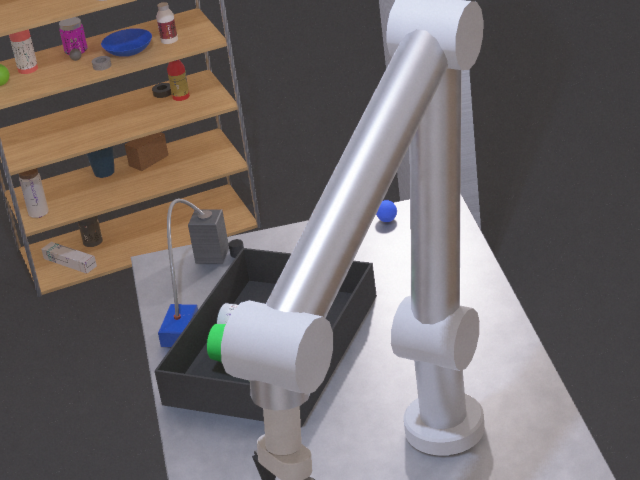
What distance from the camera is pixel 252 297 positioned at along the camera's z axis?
2888 millimetres

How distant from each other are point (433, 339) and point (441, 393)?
0.114m

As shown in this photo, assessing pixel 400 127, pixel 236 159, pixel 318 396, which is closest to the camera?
pixel 400 127

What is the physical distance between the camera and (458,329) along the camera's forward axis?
2.341 m

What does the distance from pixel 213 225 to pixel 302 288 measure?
1.025m

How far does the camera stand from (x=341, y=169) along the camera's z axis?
2052 millimetres

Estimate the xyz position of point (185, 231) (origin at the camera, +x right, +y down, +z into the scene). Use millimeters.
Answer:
(-412, -26, 4741)

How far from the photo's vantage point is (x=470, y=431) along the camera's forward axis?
2.451m

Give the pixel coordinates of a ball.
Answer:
[387,211]

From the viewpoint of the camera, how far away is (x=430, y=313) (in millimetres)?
2350

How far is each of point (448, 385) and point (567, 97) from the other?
2.926 metres

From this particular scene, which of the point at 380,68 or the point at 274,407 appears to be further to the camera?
the point at 380,68

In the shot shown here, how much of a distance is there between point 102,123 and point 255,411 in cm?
210.0

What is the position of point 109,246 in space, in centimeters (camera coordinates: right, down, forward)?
(-64.3, 2.0, 472.1)

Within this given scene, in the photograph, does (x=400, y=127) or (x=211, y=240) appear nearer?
(x=400, y=127)

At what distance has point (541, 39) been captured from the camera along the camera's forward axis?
5.567 meters

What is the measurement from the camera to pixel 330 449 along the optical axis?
8.221 ft

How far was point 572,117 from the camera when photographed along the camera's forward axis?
5068 millimetres
